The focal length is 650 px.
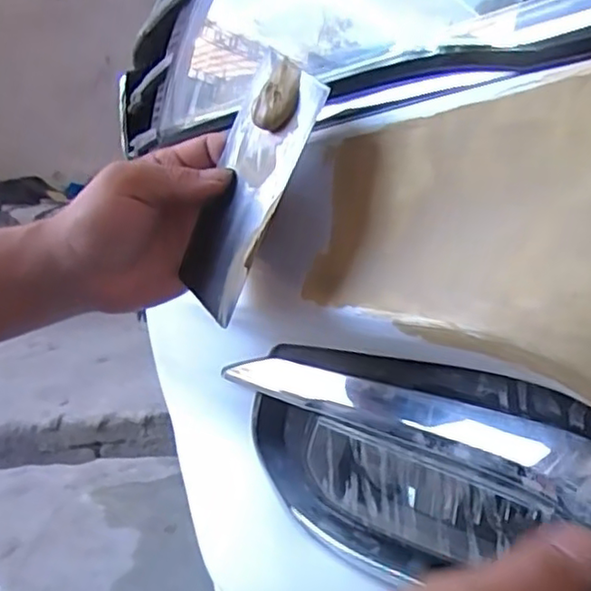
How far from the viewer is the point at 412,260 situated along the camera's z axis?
0.970 feet

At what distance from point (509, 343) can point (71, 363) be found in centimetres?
177.3

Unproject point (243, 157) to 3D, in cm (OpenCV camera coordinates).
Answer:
(-2.8, -7.4, 35.2)

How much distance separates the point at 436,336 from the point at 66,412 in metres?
1.425

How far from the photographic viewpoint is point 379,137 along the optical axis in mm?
319

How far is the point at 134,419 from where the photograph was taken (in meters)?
1.501

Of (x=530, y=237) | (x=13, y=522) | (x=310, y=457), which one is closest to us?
(x=530, y=237)

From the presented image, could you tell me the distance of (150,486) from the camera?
3.728ft

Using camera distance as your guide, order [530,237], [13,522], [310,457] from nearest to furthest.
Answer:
[530,237] → [310,457] → [13,522]

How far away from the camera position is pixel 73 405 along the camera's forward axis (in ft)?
5.161

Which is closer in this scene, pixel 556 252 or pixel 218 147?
pixel 556 252

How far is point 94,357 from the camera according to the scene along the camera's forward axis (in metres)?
1.876

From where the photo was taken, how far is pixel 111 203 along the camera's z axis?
336 mm

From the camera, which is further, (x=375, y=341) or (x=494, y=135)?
(x=375, y=341)

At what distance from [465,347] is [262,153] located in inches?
5.82

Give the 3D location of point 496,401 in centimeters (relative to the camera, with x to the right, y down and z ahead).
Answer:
(9.4, 5.0, 30.6)

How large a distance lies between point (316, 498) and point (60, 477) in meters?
0.904

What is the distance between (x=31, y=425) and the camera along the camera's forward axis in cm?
149.2

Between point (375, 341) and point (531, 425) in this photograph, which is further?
point (375, 341)

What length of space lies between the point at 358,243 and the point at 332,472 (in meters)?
0.159

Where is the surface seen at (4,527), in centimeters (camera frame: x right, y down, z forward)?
(-47.9, 38.2, 104.7)

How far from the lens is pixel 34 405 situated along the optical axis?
1582 millimetres

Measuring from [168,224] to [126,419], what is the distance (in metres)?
1.230
